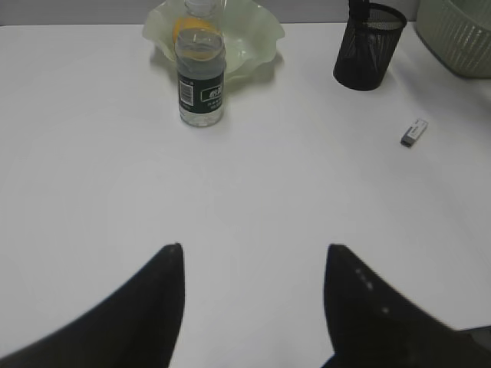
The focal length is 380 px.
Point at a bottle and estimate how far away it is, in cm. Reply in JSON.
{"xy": [200, 45], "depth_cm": 42.9}
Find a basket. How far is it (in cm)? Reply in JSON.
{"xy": [454, 27], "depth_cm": 60.7}
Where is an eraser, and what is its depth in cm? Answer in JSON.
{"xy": [416, 129], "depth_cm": 51.6}
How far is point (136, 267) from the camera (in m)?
0.37
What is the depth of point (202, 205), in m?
0.42
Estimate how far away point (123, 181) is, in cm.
43.4
